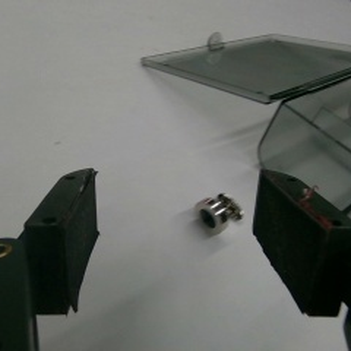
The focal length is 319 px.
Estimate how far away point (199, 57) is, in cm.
27.9
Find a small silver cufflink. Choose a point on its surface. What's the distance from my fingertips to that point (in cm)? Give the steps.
Where the fingertips would meet: pixel (173, 197), depth ≈ 11.4 cm
Small silver cufflink: pixel (217, 212), depth ≈ 15.1 cm
Ahead = object depth − fingertip depth = 15.1 − 11.4 = 3.7 cm
Right of the fingertips ≈ 2.4 cm
Down from the fingertips ≈ 1.0 cm
Straight-line distance = √(ahead² + right² + down²) = √(3.7² + 2.4² + 1.0²) = 4.5 cm
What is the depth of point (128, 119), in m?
0.208
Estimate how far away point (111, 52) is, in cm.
26.4
